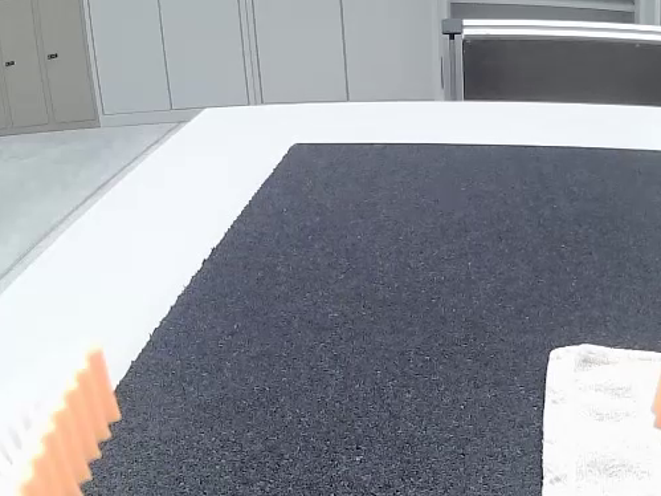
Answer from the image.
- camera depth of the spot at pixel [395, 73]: 11.4 ft.
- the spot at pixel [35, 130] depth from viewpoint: 13.2 ft.
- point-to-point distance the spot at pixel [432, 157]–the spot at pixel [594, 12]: 9.2 ft.
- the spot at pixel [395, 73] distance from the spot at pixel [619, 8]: 3.8 ft.
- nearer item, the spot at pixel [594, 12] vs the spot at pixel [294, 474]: The spot at pixel [294, 474].
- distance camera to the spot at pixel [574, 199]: 2.3 ft.
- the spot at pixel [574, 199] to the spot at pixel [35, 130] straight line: 13.0 ft.
